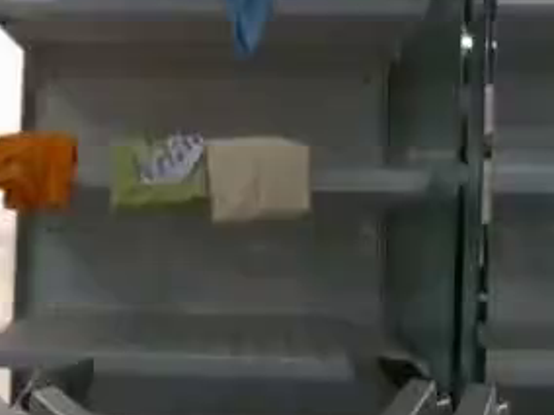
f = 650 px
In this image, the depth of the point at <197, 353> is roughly 124 centimetres.
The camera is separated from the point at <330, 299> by 161 centimetres.
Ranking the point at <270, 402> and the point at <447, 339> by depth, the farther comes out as the point at <270, 402>.
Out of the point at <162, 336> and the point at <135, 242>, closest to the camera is the point at <162, 336>.
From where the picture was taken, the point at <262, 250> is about 160 centimetres away.
